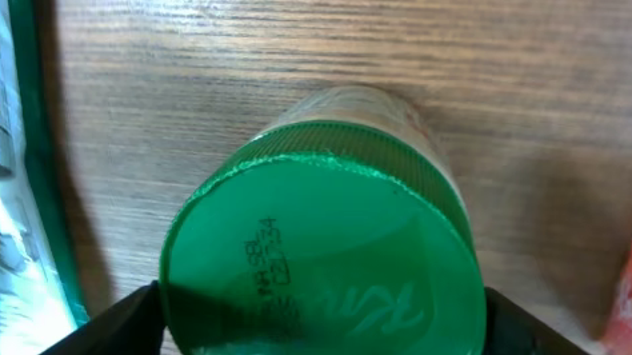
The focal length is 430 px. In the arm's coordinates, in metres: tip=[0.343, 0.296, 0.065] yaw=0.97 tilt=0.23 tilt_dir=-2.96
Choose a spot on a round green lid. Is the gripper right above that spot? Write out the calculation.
Round green lid: at (323, 290)
Where the gripper would land: (316, 307)
Gap right in the picture ≈ 0.004 m
Gap up in the picture ≈ 0.012 m
Picture right, in the arm's axes = (cos(yaw), sin(yaw)) = (cos(0.97), sin(0.97)) = (0.565, 0.825)
Picture up, in the arm's axes = (-sin(yaw), cos(yaw)) = (-0.825, 0.565)
Move = gap right * picture right + gap up * picture up = 0.004 * (0.565, 0.825) + 0.012 * (-0.825, 0.565) = (-0.008, 0.010) m
Target = tip + move = (0.343, 0.296) + (-0.008, 0.010) = (0.335, 0.306) m
Distance to move = sqrt((-0.008)^2 + 0.010^2) = 0.013 m
Lined up (within 0.02 m)? 0.013 < 0.02, so yes
